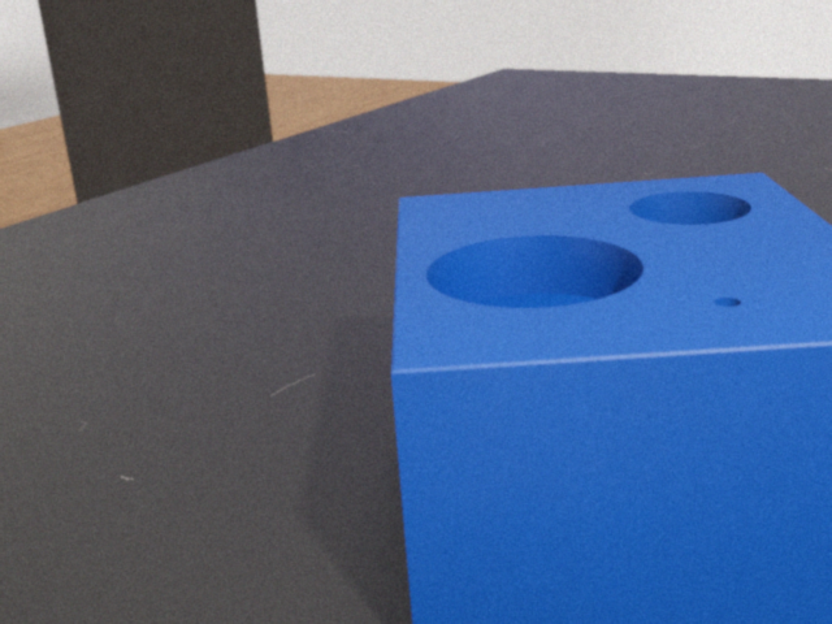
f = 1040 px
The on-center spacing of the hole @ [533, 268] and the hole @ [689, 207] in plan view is 59 mm.
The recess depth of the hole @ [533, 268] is 15 mm.
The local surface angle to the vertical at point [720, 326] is 90°.
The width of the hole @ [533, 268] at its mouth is 49 mm.
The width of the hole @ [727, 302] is 5 mm.
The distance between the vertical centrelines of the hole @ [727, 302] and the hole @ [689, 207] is 68 mm.
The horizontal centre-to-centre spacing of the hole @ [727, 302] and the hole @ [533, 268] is 45 mm.
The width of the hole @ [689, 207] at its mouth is 31 mm.
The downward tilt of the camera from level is 21°.
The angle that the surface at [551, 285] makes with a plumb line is 0°.
